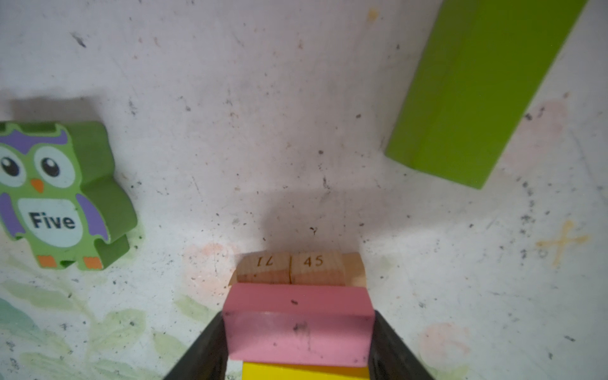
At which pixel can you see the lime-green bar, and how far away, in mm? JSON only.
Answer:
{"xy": [477, 89], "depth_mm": 68}

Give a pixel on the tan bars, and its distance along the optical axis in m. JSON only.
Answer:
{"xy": [291, 268], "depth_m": 0.099}

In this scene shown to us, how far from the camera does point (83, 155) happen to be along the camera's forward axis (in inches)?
3.76

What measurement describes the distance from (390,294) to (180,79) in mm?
158

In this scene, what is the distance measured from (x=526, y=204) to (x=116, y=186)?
21.5 centimetres

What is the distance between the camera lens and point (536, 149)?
0.101m

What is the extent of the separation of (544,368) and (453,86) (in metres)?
0.205

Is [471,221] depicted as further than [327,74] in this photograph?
Yes

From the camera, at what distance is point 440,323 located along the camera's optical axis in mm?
139

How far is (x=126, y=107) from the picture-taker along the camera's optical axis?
10.2 cm

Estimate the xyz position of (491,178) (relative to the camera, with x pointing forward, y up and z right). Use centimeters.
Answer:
(10.6, 1.1, 9.7)

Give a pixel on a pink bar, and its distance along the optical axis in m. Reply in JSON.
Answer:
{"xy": [298, 306], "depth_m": 0.085}

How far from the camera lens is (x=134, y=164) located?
4.39 inches

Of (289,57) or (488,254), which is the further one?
(488,254)

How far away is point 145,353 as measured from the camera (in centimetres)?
16.0

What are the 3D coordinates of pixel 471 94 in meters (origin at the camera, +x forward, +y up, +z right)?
(0.069, 0.032, 0.056)

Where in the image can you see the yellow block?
(306, 371)

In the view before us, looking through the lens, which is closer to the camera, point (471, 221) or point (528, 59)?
point (528, 59)

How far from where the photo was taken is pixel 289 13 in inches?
3.44

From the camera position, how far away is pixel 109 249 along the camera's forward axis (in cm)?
11.6

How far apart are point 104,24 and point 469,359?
27.4cm
